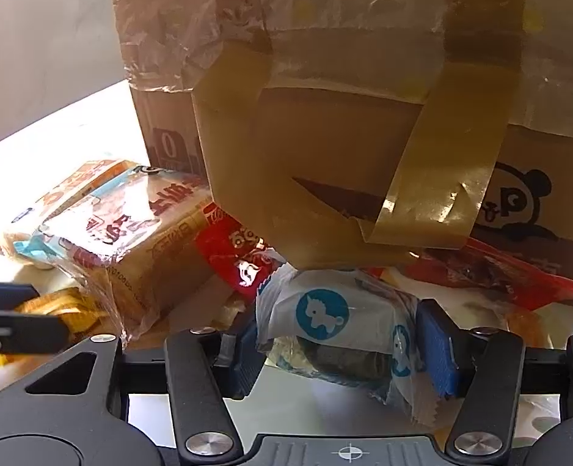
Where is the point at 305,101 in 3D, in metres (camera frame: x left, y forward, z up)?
(-0.008, 0.199, 0.058)

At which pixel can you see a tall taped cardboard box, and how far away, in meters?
(378, 20), 0.159 meters

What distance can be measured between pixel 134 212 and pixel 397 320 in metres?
0.160

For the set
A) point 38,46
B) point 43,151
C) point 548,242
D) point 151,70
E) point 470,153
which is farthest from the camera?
point 38,46

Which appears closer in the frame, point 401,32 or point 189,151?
point 401,32

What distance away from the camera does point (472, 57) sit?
14.6 centimetres

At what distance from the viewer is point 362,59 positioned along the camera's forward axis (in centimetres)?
17.2

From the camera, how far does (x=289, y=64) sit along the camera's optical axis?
7.62 inches

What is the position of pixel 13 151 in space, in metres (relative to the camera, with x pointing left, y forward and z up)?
(0.326, 0.469, 0.088)

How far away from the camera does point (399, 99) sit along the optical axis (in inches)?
6.78

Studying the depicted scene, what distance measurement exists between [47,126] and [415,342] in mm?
555

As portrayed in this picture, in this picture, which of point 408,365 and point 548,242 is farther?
point 548,242

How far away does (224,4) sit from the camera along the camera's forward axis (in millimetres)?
197

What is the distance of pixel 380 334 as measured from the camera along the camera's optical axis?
0.383 ft

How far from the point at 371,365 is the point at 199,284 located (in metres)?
0.131

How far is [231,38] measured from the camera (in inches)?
8.12

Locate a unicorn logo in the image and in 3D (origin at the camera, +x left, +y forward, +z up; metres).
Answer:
(323, 310), at (-0.009, 0.120, -0.021)

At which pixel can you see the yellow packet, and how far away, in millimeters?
(66, 307), 210 millimeters

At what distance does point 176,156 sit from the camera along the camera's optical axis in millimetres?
292

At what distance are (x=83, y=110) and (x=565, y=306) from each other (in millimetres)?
573
